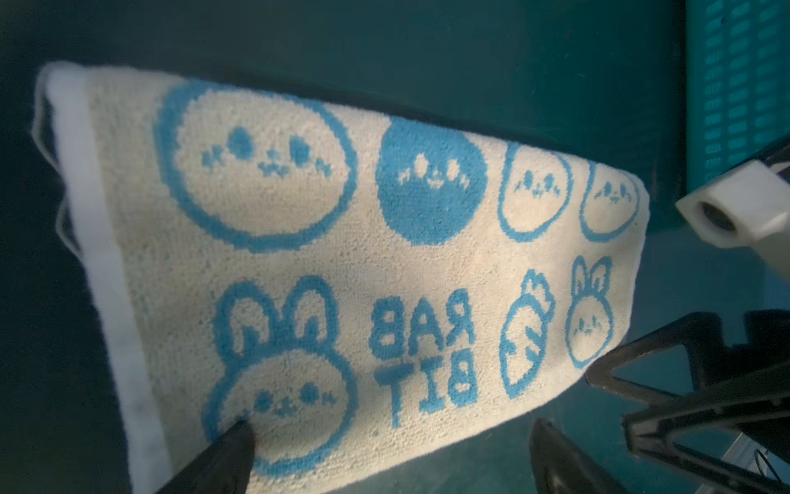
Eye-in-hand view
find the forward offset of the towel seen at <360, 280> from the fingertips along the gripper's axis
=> 1.1 inches.
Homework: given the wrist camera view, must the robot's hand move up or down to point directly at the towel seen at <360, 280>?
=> Up.
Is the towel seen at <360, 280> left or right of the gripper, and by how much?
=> 0.4 inches left.
